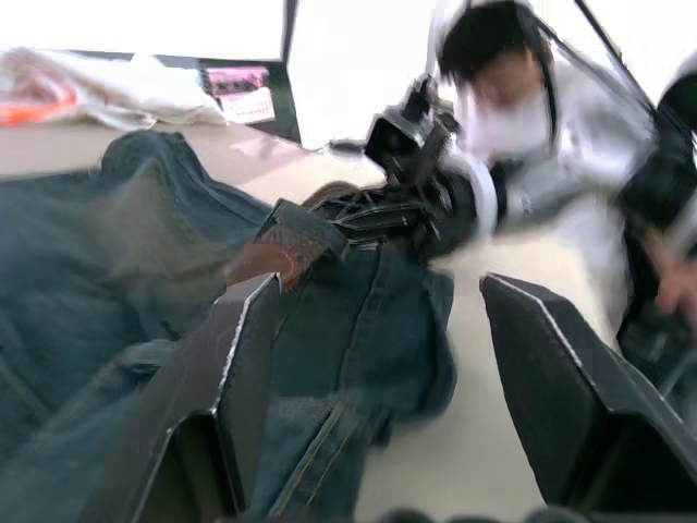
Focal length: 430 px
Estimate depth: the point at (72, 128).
498 millimeters.
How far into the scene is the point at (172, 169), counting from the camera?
395 millimeters.
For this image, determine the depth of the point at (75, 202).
334 millimeters.
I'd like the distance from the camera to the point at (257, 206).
407 millimeters.
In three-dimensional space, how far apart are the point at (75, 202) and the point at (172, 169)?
89 millimeters.
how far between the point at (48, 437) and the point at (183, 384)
142 millimeters.
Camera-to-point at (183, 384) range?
61 millimeters.
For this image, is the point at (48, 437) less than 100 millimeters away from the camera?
No.
